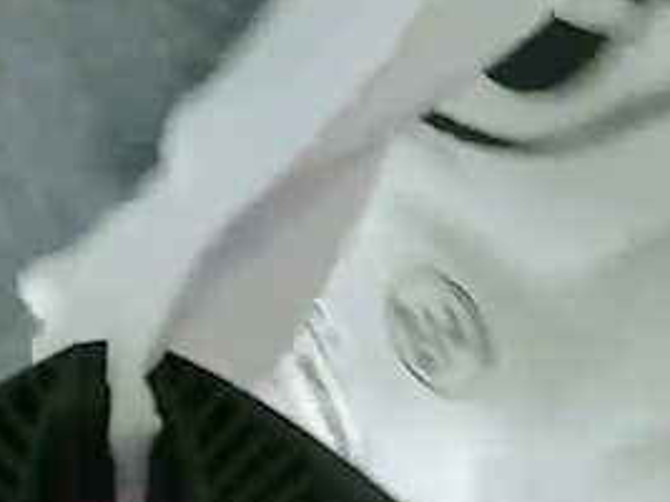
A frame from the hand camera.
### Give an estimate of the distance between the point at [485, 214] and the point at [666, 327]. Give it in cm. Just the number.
5.0

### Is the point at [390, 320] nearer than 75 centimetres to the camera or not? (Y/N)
Y

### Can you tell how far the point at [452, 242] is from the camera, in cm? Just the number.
29.8

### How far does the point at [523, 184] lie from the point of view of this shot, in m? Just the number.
0.293

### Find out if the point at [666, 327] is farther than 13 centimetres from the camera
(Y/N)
Y

